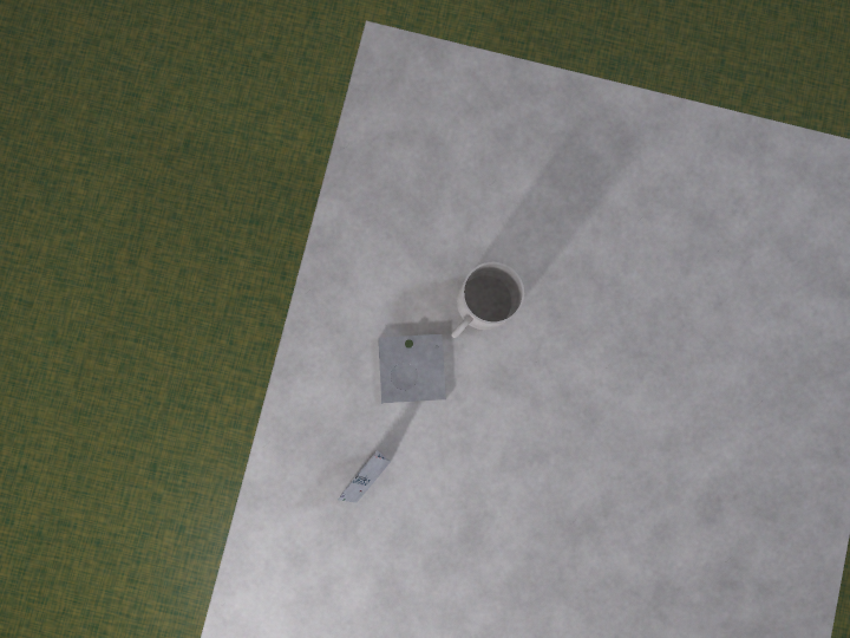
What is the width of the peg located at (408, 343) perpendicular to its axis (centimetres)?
1.3cm
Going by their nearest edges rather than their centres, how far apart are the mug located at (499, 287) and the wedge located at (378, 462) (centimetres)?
20.7cm
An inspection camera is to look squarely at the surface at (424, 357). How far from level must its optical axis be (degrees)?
90 degrees
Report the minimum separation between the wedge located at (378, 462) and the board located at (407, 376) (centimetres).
7.3cm
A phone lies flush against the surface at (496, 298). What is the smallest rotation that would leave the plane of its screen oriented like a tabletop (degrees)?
0 degrees
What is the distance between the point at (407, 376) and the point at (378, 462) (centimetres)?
14.1cm
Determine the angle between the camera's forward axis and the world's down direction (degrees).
5 degrees
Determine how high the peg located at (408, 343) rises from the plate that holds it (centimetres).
0.8cm
